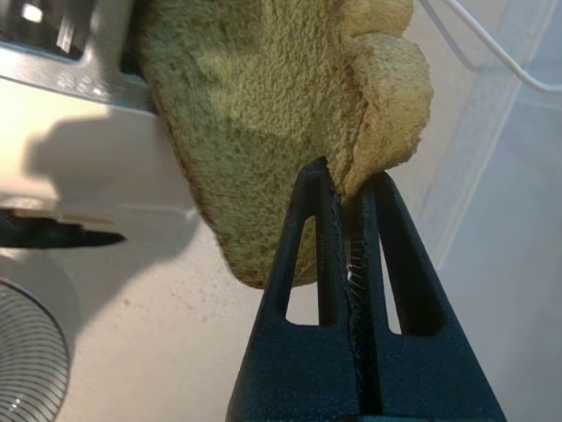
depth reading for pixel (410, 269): 9.8 cm.
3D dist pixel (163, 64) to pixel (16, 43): 4.7 cm.
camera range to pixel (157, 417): 47.7 cm.
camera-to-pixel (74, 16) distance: 17.1 cm.
